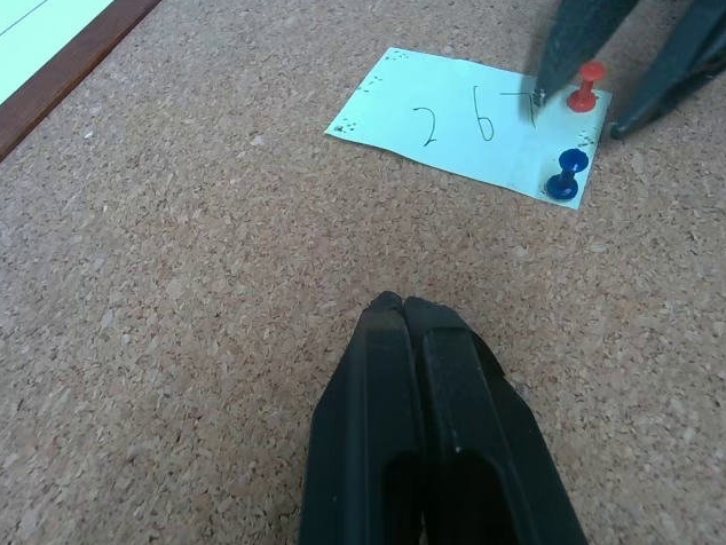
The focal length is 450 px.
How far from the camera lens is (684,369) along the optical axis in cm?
9.6

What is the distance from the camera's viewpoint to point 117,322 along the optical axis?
0.369 ft

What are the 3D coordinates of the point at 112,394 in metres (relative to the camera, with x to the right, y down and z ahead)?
(-0.057, 0.028, 0.103)

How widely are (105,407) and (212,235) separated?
50mm

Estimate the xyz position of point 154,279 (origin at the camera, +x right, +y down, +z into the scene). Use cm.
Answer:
(-5.5, 0.2, 11.8)

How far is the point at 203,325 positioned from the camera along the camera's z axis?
0.110 m

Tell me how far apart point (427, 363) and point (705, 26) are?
0.341 feet

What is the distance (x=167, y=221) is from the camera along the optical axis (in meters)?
0.128

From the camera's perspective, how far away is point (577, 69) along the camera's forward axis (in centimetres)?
12.6

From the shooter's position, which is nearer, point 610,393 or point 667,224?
point 610,393

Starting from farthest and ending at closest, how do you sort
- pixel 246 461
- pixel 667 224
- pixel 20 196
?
pixel 20 196 → pixel 667 224 → pixel 246 461

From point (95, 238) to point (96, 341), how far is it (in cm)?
3.3

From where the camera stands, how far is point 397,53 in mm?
160

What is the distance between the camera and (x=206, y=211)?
128 mm

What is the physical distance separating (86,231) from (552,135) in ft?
0.455

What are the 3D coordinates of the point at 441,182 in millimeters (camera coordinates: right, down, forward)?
(22, -25, 128)

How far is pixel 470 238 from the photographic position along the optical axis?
117 millimetres

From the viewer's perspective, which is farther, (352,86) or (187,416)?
(352,86)

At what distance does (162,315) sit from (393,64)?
0.367 feet

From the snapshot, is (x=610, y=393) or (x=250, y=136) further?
(x=250, y=136)

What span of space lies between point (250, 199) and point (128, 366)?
0.054 m

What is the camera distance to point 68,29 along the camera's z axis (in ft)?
0.611

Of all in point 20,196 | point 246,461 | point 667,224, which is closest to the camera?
point 246,461
